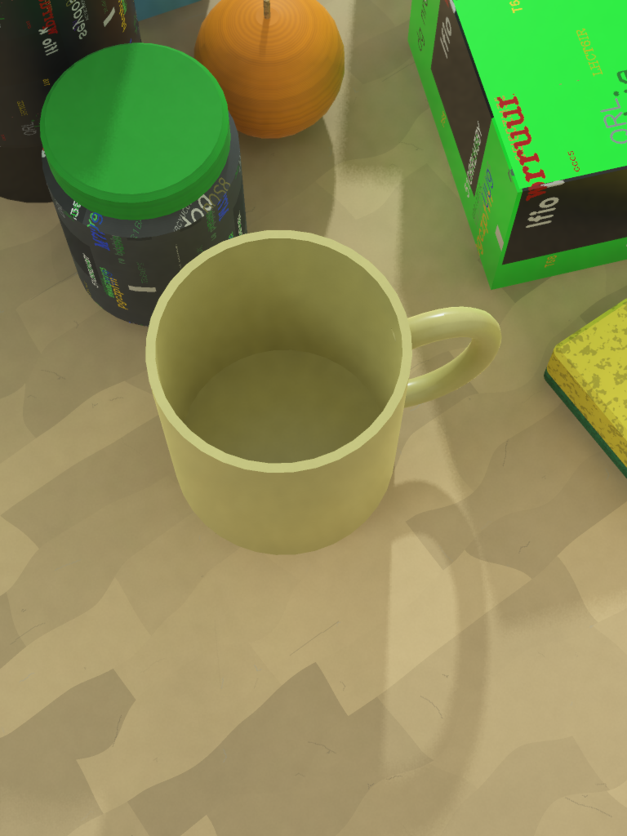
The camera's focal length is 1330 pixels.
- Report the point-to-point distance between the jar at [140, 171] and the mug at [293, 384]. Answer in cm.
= 10.9
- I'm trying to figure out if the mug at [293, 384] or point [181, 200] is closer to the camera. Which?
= point [181, 200]
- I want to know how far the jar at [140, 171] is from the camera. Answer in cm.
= 42.9
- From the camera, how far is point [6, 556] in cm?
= 48.0
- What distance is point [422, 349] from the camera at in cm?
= 51.0
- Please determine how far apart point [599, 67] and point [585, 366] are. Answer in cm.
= 10.6
